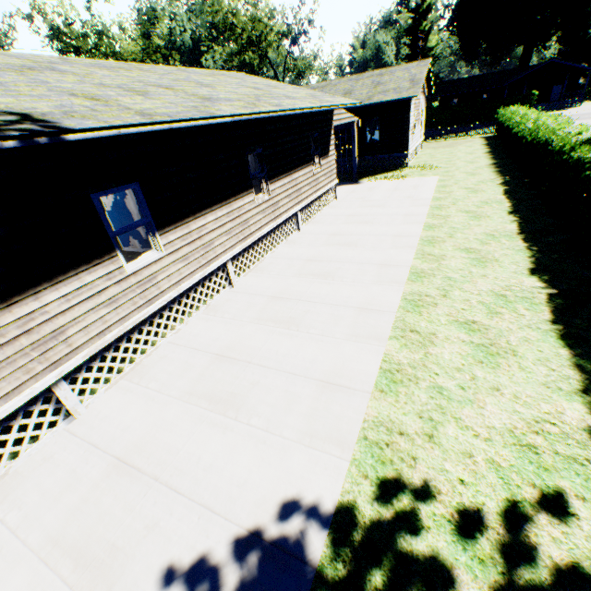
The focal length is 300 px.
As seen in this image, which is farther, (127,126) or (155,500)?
(127,126)

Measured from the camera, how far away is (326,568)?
3.21m

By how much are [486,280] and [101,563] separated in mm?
9058

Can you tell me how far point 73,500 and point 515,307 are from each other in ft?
28.8

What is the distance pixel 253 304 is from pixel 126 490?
4.88 metres

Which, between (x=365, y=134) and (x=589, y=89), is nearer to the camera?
(x=365, y=134)

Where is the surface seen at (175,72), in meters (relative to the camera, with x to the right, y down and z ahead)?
(-4.43, -8.26, 10.95)

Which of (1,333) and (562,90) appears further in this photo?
(562,90)

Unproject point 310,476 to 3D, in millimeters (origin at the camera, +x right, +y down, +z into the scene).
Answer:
(208, 2480, 4039)

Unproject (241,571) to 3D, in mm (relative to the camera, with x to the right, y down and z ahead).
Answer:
(-600, 3061, 3281)

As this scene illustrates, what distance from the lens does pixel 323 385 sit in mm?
5379

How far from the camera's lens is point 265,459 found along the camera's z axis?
4.34 metres

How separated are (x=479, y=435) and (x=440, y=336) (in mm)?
2209

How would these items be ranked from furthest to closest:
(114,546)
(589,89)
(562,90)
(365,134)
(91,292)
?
(589,89), (562,90), (365,134), (91,292), (114,546)

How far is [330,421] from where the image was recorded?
15.5ft

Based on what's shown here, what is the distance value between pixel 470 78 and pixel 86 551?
76.7 metres

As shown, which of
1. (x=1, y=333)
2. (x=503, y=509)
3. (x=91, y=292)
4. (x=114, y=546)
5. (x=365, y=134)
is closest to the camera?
(x=503, y=509)

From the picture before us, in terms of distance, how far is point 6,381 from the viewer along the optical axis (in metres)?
4.52

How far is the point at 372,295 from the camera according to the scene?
776 centimetres

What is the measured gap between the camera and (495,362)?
5.29m

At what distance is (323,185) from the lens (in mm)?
14742

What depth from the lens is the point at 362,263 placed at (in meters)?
9.42

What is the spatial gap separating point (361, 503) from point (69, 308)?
5538 millimetres
